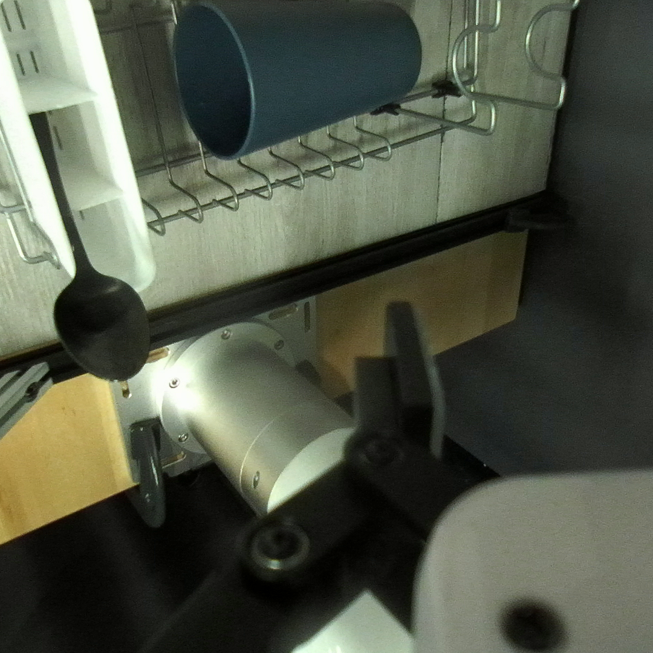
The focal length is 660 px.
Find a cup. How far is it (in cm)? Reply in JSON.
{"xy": [300, 68], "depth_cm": 37.6}
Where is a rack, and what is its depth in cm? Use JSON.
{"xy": [310, 155], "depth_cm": 51.4}
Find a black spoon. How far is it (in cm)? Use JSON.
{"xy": [99, 323], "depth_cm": 29.8}
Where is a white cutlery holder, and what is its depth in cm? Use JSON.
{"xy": [63, 135], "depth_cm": 35.4}
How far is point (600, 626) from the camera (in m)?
0.067
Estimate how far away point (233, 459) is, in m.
0.486
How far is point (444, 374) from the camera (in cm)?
95.3
